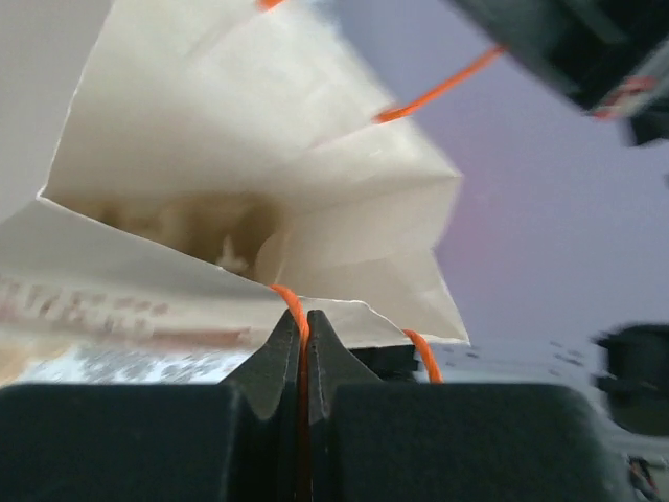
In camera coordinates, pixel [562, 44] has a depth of 17cm.
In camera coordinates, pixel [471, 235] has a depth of 84cm.
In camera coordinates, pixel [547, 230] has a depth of 76cm.
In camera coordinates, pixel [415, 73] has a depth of 84cm.
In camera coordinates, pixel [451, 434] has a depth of 3cm.
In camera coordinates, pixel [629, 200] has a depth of 68cm.
